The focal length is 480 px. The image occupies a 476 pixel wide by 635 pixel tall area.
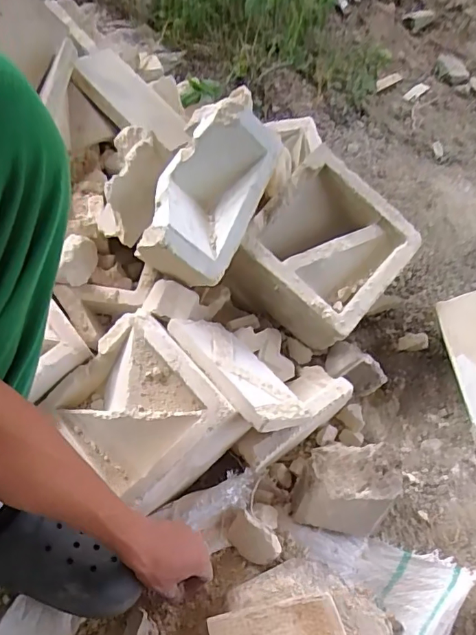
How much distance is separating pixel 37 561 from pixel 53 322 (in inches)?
11.29

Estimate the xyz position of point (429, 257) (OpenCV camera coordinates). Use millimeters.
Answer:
(309, -85, 873)

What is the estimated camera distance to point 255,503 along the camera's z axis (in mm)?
616

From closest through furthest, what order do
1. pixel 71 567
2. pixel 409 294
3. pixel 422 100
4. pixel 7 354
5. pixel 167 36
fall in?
pixel 7 354 < pixel 71 567 < pixel 409 294 < pixel 167 36 < pixel 422 100

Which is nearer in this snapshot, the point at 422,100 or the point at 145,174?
the point at 145,174

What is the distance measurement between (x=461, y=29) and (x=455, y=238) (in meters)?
1.121

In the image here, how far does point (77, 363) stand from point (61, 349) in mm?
33

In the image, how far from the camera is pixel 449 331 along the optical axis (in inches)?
28.47

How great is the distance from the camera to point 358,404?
718 millimetres

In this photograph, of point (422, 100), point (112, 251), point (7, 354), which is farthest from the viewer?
point (422, 100)

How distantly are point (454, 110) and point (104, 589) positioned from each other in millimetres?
1438

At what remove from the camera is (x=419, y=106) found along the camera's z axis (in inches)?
55.38

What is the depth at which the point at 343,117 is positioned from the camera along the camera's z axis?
1.042 m

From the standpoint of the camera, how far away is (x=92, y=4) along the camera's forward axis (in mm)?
1098

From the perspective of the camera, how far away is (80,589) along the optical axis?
0.455 meters

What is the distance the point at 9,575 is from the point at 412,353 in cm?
64.4

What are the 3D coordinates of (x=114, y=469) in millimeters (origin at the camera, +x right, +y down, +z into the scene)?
(-162, 199, 586)

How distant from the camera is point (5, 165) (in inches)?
11.57

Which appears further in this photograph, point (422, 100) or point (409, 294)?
point (422, 100)

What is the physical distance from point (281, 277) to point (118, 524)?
15.08 inches

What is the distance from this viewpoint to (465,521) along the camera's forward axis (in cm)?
66.0

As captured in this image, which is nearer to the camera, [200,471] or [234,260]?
[200,471]

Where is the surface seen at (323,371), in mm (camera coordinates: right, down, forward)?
(119, 85, 709)
